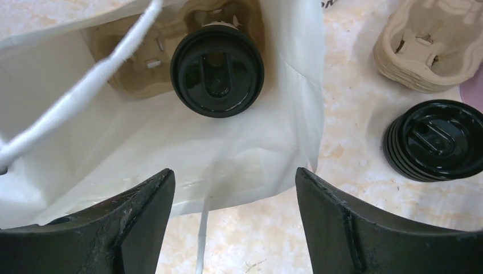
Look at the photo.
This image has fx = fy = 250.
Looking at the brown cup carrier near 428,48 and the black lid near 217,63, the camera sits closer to the black lid.
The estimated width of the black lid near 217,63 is 8.4cm.
